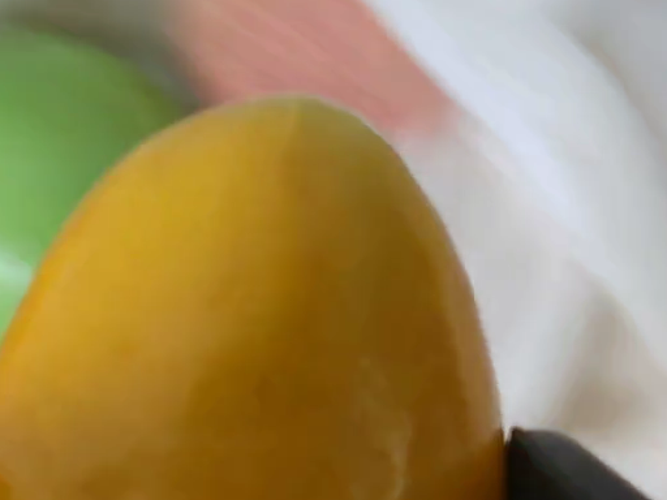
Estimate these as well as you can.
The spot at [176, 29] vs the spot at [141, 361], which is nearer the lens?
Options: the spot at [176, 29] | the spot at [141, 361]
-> the spot at [141, 361]
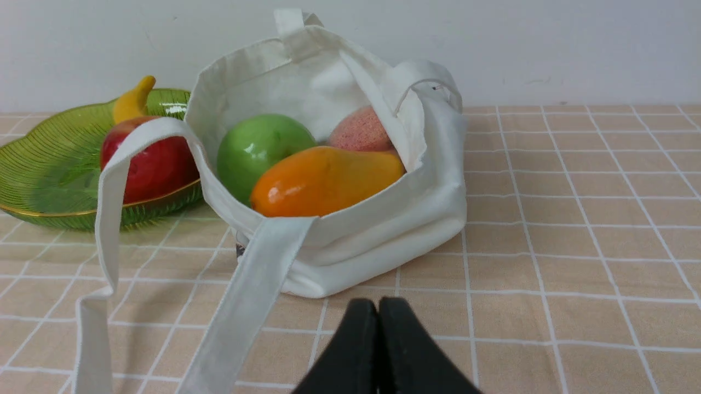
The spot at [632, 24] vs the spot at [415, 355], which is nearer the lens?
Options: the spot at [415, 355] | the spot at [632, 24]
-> the spot at [415, 355]
